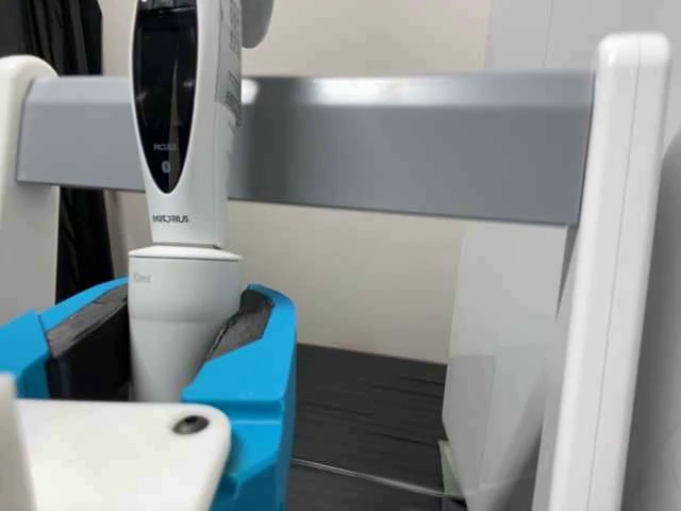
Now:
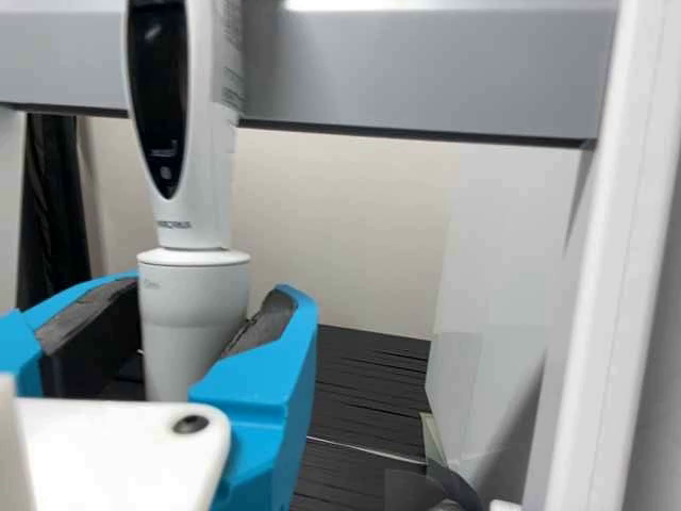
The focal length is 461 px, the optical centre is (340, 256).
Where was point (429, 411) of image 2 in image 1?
[446, 438]
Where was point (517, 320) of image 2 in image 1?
[524, 359]
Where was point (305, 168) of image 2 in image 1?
hidden
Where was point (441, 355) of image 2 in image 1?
[456, 378]
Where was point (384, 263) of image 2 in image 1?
[396, 286]
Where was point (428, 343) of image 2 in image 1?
[444, 367]
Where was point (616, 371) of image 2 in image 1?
[606, 432]
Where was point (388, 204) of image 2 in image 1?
[399, 228]
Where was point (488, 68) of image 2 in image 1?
[478, 154]
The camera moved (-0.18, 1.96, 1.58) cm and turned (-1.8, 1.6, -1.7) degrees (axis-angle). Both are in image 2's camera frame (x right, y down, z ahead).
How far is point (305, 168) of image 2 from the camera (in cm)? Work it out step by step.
Same point in image 1: hidden, so can't triangulate
Depth by eye ≈ 86.4 cm
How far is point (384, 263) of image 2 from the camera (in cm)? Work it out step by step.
Same point in image 1: (396, 286)
Lens distortion: small
Without the rotation = (396, 286) rotated by (1.8, -1.6, 1.7) degrees = (382, 273)
Shift in y = 273 − 263 = 10 px
Pixels from centre = 273 − 256 = 17 px
Depth = (focal length × move down − pixels from centre × move ahead) / shift = (461 × 1.96 − 17 × 1.58) / 10 = (903.56 − 26.86) / 10 = 876.7 / 10 = 87.7 cm
